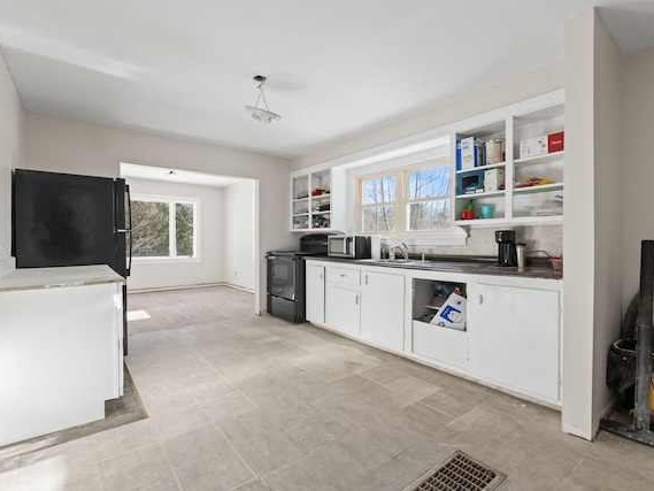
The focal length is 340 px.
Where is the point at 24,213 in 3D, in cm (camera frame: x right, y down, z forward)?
(-252, -27, 279)

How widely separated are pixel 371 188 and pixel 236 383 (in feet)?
10.00

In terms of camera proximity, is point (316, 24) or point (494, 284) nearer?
point (316, 24)

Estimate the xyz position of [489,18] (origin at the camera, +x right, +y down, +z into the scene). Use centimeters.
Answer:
(98, -138, 205)

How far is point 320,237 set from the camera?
5.10 metres

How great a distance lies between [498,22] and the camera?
81.8 inches

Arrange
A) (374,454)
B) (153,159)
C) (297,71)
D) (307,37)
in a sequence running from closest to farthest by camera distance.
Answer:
(374,454) < (307,37) < (297,71) < (153,159)

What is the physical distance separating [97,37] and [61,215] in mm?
1536

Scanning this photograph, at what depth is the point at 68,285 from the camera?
6.36 ft

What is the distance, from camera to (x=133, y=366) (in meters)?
3.07

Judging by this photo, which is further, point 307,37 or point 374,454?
point 307,37

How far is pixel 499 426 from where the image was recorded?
6.90 ft

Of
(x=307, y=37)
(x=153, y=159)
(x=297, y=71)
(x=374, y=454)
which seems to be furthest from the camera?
(x=153, y=159)

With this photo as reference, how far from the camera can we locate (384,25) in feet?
6.95

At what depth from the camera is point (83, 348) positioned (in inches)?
81.3

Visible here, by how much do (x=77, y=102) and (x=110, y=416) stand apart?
288 cm

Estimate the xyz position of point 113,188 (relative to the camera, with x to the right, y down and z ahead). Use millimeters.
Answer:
(-2032, -546, 3184)

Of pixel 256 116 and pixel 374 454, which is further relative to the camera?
pixel 256 116

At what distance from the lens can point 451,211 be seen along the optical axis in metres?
3.20

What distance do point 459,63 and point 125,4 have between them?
224 centimetres

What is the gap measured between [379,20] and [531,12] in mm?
881

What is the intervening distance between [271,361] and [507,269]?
7.22 ft

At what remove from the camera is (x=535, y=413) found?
2258 mm
